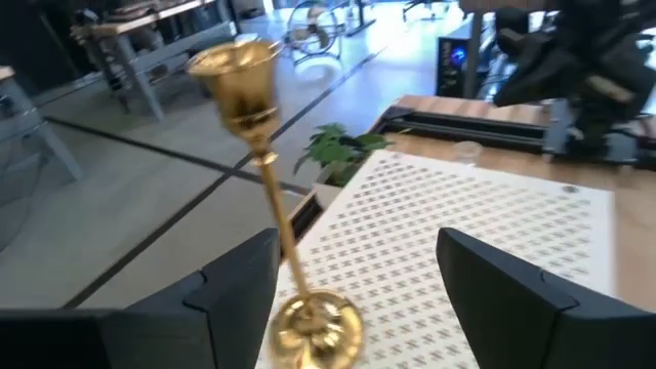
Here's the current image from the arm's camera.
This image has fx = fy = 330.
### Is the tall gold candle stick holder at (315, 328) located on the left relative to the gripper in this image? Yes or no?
Yes

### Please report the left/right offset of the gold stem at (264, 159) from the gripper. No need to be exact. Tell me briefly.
I'd say 4 centimeters left.

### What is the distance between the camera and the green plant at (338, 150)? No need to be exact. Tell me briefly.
About 48 centimeters.

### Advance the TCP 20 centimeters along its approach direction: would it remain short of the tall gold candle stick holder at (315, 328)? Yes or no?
No

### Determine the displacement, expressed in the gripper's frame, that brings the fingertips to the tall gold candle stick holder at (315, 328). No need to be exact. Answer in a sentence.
Move the gripper 2 centimeters left, 11 centimeters down and 8 centimeters forward.

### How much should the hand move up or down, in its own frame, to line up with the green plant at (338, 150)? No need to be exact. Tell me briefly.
Go 6 centimeters down.

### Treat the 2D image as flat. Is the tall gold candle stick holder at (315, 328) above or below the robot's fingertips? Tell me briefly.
In the 2D image, the tall gold candle stick holder at (315, 328) is below the robot's fingertips.

